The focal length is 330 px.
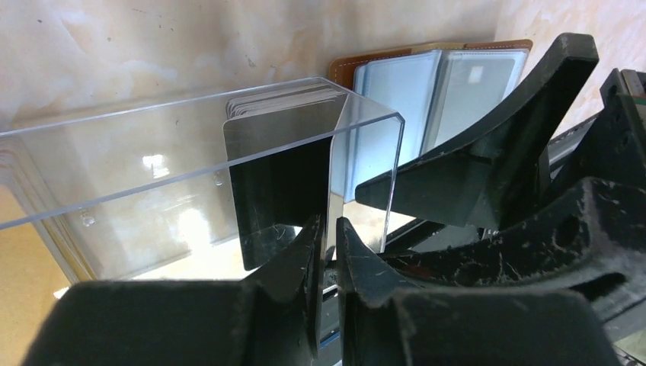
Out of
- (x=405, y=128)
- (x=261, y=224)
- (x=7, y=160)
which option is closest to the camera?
(x=7, y=160)

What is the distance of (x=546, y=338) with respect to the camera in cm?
3.0

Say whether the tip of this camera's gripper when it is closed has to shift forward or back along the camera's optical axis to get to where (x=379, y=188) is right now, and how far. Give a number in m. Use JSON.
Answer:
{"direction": "forward", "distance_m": 0.030}

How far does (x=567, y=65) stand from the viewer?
0.110 metres

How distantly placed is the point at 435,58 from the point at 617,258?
6.85 inches

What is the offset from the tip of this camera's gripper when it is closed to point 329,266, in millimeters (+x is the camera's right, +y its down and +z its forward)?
(0, 20, 7)

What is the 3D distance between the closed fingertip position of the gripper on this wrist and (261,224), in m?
0.045

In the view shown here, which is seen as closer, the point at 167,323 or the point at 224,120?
the point at 167,323

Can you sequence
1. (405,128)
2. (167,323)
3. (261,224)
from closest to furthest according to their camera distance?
(167,323) → (261,224) → (405,128)

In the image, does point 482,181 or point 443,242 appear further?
point 443,242

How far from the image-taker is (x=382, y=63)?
0.614 feet

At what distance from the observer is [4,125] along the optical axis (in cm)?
11.8

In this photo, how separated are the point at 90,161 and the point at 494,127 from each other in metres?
0.170

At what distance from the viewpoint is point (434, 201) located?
0.567 feet

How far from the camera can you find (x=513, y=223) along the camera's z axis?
0.153m

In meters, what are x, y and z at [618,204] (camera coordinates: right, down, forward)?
(0.061, 0.005, 0.068)

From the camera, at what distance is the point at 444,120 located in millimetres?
239

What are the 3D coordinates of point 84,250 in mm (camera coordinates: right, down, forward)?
(-117, 32, 156)

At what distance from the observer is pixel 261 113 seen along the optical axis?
144mm

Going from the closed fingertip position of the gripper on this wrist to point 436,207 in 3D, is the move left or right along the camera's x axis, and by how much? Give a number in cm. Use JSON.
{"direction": "right", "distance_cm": 5.8}

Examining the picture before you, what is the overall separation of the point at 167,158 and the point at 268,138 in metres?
0.060

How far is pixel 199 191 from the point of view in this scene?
0.573 feet

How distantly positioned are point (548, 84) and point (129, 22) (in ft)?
0.510

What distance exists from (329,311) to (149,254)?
7.20 inches

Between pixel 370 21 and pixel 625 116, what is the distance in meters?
0.128

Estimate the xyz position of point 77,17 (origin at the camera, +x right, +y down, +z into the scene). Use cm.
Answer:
(-8.8, -5.8, 11.4)

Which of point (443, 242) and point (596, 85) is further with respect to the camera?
point (596, 85)
